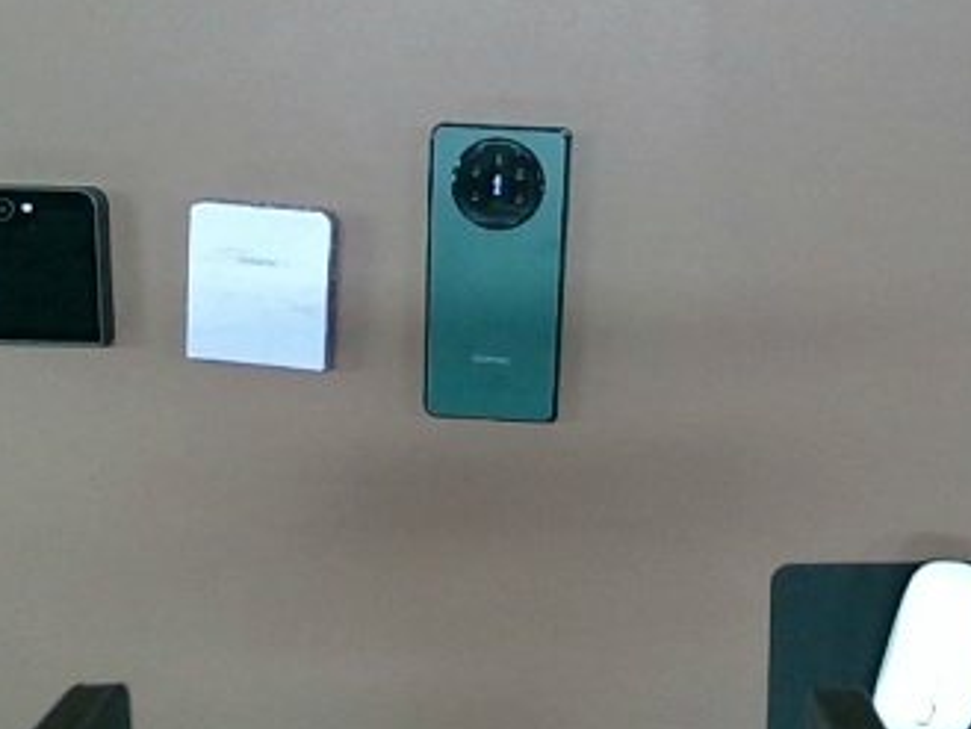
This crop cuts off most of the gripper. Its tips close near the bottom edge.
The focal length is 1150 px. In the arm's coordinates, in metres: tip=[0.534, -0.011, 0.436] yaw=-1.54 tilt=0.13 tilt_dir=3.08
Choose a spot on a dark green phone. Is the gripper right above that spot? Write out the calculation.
Dark green phone: pixel (497, 178)
Going straight down, the gripper lands at: (533, 217)
Offset right in the picture ≈ -0.018 m
Offset up in the picture ≈ 0.021 m
Picture right, in the arm's axes = (cos(yaw), sin(yaw)) = (cos(-1.54), sin(-1.54)) = (0.031, -1.000)
Picture up, in the arm's axes = (-sin(yaw), cos(yaw)) = (1.000, 0.031)
Move = offset right * picture right + offset up * picture up = -0.018 * (0.031, -1.000) + 0.021 * (1.000, 0.031) = (0.020, 0.019) m
New position = tip + move = (0.534, -0.011) + (0.020, 0.019) = (0.554, 0.008) m
Distance to move = sqrt(0.020^2 + 0.019^2) = 0.028 m
Lined up (within 0.02 m)? 0.028 >= 0.02, so no
